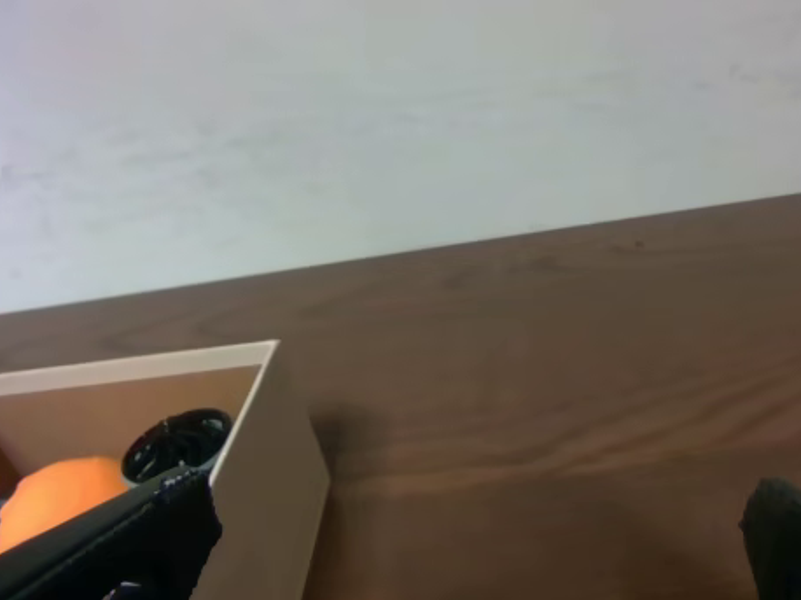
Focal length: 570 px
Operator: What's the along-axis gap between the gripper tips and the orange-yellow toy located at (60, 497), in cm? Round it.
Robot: 13 cm more.
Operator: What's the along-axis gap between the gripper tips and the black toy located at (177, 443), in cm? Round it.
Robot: 14 cm more.
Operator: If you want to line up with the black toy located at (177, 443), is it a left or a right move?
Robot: It's left for the black toy located at (177, 443).
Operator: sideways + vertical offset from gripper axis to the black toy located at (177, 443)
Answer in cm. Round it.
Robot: The alignment correction needed for the black toy located at (177, 443) in the gripper's own frame is 14 cm left and 9 cm down.
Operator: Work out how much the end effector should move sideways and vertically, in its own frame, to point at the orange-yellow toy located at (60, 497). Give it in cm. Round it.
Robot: It's 20 cm left and 12 cm down in the gripper's frame.
